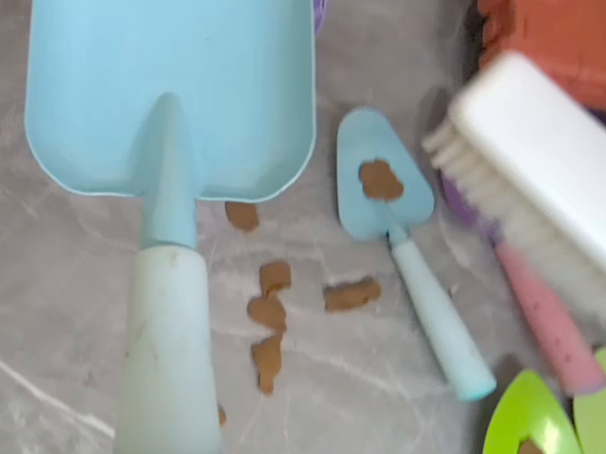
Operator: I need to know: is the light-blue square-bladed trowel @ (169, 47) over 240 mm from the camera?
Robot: No.
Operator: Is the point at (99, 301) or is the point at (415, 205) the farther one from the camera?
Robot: The point at (415, 205).
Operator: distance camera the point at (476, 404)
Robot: 389 mm.
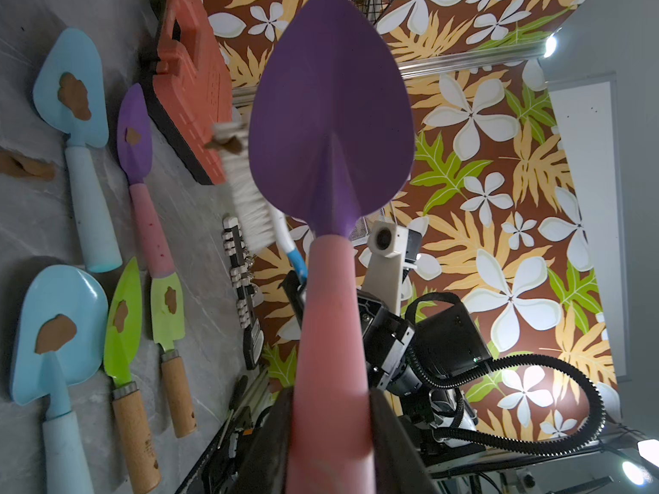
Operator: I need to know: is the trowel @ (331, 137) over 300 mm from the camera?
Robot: No.
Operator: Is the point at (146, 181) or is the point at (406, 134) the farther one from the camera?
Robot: The point at (146, 181).
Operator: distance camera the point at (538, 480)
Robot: 726 mm.
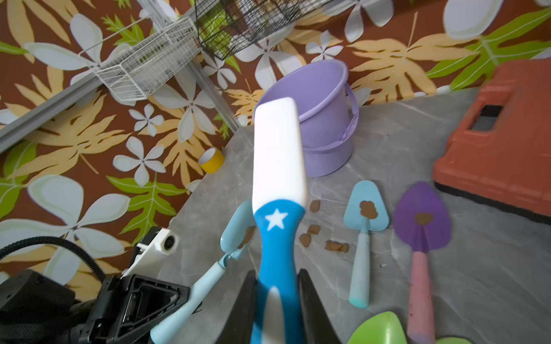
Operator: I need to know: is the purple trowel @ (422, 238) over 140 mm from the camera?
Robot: Yes.
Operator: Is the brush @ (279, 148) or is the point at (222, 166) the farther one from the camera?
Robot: The point at (222, 166).
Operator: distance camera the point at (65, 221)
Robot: 494 mm.
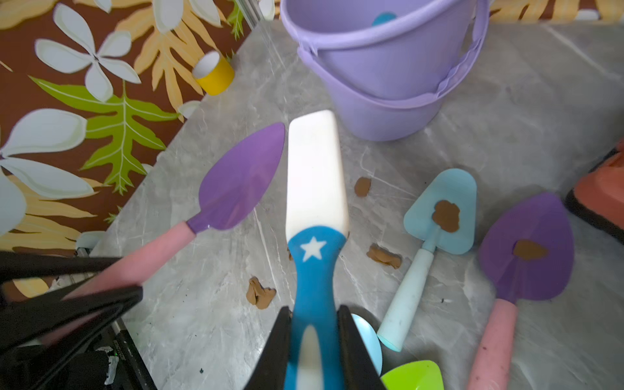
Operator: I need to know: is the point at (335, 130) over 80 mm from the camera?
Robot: Yes.
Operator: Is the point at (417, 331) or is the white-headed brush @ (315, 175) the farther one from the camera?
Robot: The point at (417, 331).
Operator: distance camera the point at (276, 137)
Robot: 191 mm.
